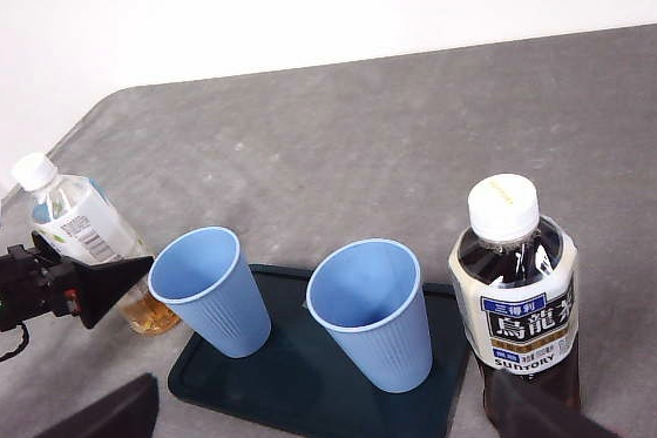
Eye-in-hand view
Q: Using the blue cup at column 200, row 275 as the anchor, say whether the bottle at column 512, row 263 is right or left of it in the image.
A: right
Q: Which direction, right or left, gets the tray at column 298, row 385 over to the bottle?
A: right
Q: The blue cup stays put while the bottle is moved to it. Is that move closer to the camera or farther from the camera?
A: farther
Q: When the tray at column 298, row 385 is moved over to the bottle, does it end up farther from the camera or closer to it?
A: closer
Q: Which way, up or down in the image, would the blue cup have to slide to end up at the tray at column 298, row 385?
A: down
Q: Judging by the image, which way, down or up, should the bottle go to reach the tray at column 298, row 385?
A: down
